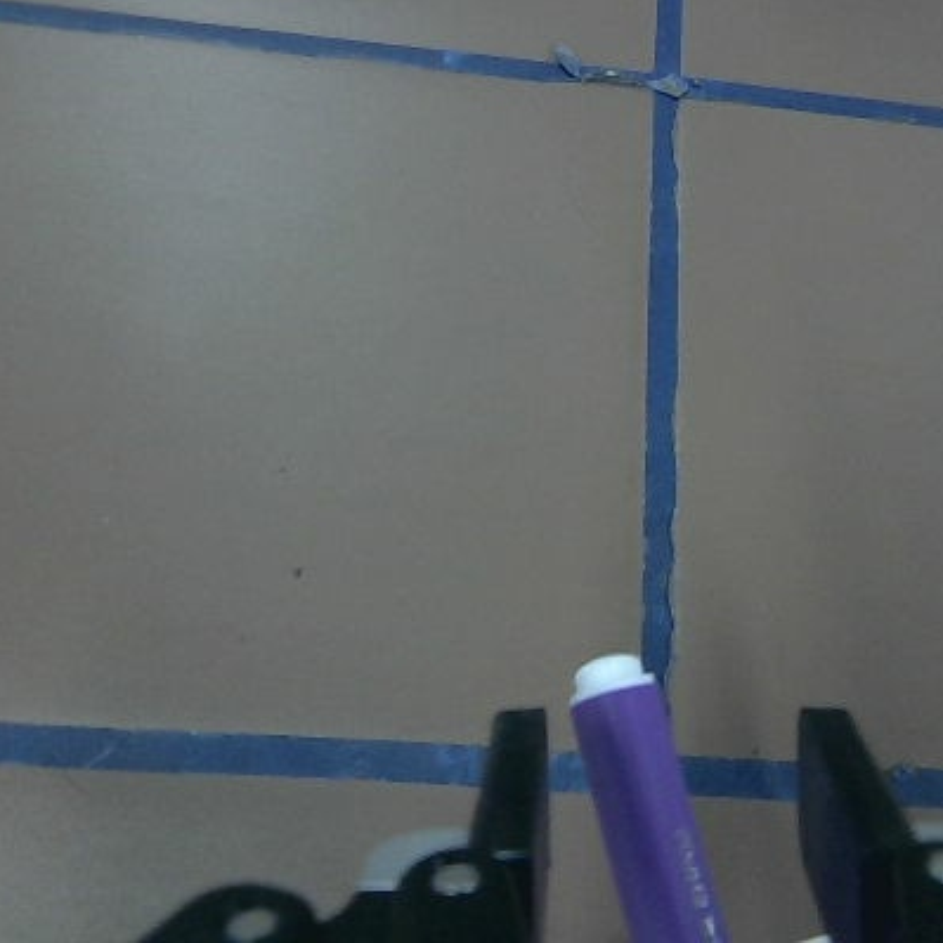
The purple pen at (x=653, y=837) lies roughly 18 millimeters from the fingertips.
